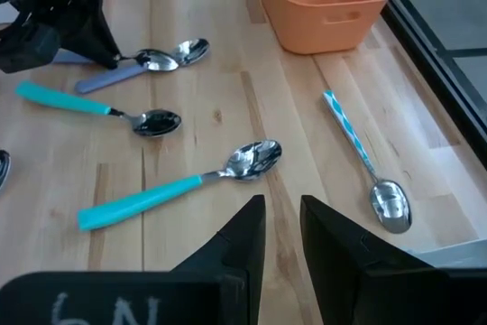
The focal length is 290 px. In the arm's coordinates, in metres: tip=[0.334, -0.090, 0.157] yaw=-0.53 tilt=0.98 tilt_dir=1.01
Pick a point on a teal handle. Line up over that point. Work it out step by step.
Teal handle: at (96, 217)
Where the gripper would land: (264, 295)
Error right in the image ~ -0.145 m
Error up in the image ~ 0.057 m
Image right, in the arm's axes = (cos(yaw), sin(yaw)) = (cos(-0.53), sin(-0.53)) = (0.863, -0.506)
Image up, in the arm's axes = (-sin(yaw), cos(yaw)) = (0.506, 0.863)
Move = error right * image right + error up * image up = -0.145 * (0.863, -0.506) + 0.057 * (0.506, 0.863) = (-0.096, 0.123) m
Goal = tip + move = (0.334, -0.090) + (-0.096, 0.123) = (0.238, 0.033) m
Distance to move = sqrt((-0.096)**2 + 0.123**2) = 0.156 m
Already lined up (within 0.02 m)? 0.156 >= 0.02, so no
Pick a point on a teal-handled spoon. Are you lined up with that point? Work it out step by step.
Teal-handled spoon: at (157, 122)
Where the gripper would land: (264, 295)
Error right in the image ~ -0.113 m
Error up in the image ~ 0.163 m
Image right, in the arm's axes = (cos(yaw), sin(yaw)) = (cos(-0.53), sin(-0.53)) = (0.863, -0.506)
Image up, in the arm's axes = (-sin(yaw), cos(yaw)) = (0.506, 0.863)
Move = error right * image right + error up * image up = -0.113 * (0.863, -0.506) + 0.163 * (0.506, 0.863) = (-0.015, 0.198) m
Goal = tip + move = (0.334, -0.090) + (-0.015, 0.198) = (0.319, 0.108) m
Distance to move = sqrt((-0.015)**2 + 0.198**2) = 0.199 m
Lined up (within 0.02 m)? 0.199 >= 0.02, so no
